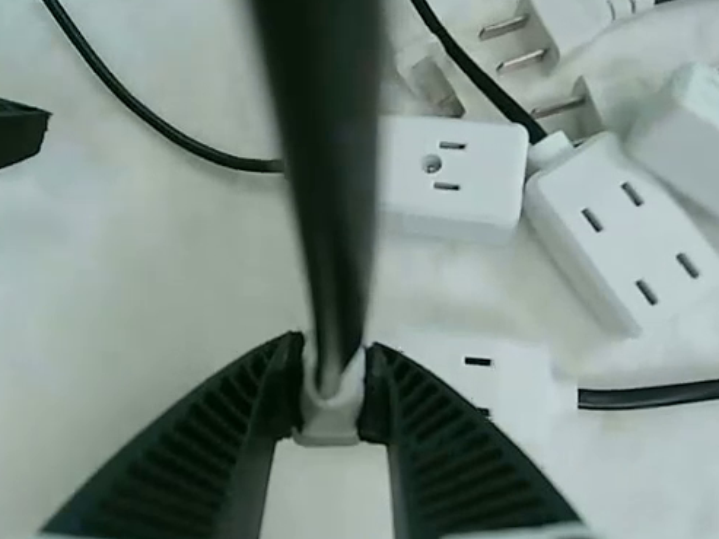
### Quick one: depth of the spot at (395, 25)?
~0.211 meters

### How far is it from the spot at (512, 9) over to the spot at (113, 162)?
~0.138 meters

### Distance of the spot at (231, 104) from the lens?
~0.213 meters

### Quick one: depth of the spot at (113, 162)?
~0.213 meters

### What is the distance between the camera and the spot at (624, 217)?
~0.173 meters

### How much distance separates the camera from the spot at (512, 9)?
~0.210 meters

